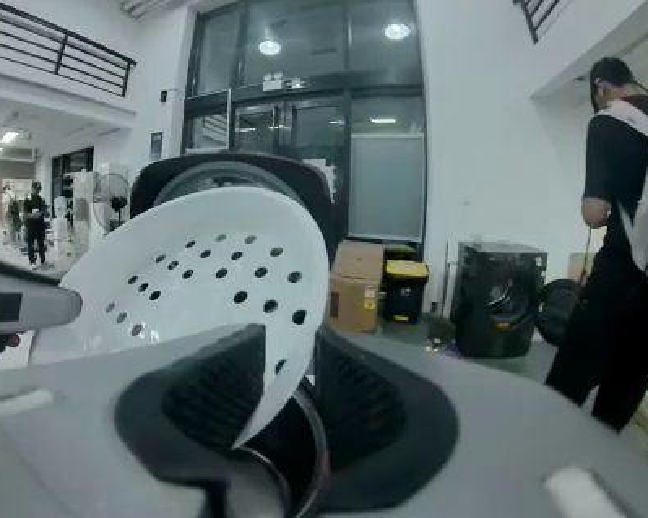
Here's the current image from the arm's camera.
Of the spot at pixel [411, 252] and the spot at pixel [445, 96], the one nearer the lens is the spot at pixel [445, 96].
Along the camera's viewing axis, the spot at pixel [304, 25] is 2.43 metres out.
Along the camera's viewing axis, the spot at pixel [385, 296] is 2.41 metres out.
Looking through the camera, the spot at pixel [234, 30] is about 2.61 metres away.
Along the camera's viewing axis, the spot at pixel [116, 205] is 2.40 metres out.
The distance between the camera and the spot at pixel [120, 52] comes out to 2.35 metres.
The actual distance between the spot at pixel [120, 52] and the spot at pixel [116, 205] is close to 2.91 metres.
